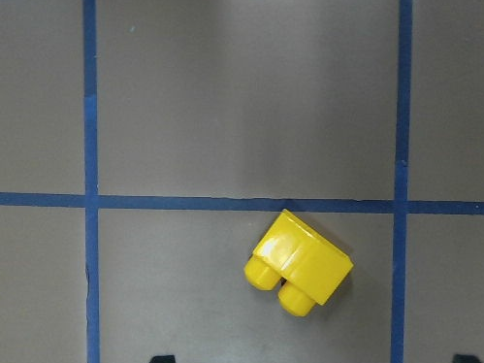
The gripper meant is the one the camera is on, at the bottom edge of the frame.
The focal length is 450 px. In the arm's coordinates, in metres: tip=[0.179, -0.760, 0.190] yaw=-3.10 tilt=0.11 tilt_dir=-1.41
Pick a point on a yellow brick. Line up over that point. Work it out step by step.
Yellow brick: at (299, 265)
Spot straight below the gripper: (304, 280)
Gap right in the picture ≈ -0.004 m
Gap up in the picture ≈ 0.011 m
Picture right, in the arm's axes = (cos(yaw), sin(yaw)) = (cos(-3.10), sin(-3.10)) = (-0.999, -0.042)
Picture up, in the arm's axes = (-sin(yaw), cos(yaw)) = (0.042, -0.999)
Move = gap right · picture right + gap up · picture up = -0.004 · (-0.999, -0.042) + 0.011 · (0.042, -0.999) = (0.004, -0.011) m
Target = tip + move = (0.179, -0.760) + (0.004, -0.011) = (0.183, -0.771) m
Distance to move = √(0.004² + (-0.011)²) = 0.012 m
Lined up before moving (within 0.02 m)? 0.012 < 0.02, so yes
